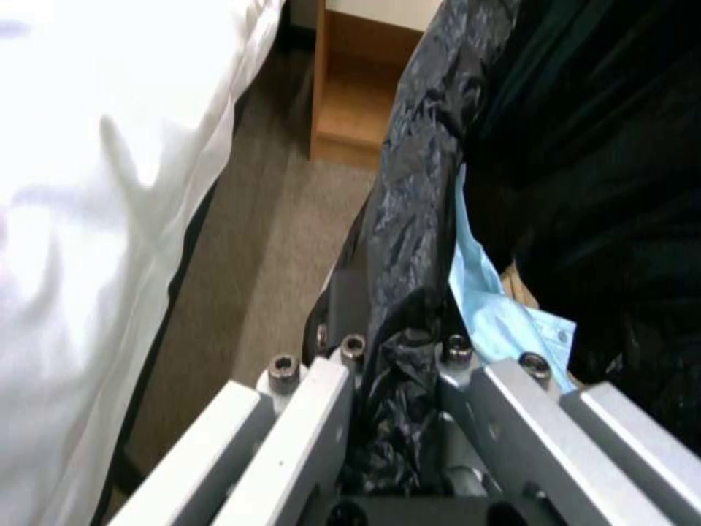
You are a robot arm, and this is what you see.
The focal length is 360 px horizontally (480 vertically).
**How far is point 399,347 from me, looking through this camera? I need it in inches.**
The camera is 3.9 inches from point 399,347.

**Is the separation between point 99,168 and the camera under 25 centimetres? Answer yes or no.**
yes

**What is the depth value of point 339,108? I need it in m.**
Somewhere near 0.862 metres.

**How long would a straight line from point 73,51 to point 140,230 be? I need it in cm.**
About 6.3 centimetres.

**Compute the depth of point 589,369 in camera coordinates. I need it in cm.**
The depth is 22.4 centimetres.

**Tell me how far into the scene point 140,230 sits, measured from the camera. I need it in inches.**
Somewhere near 6.9 inches.

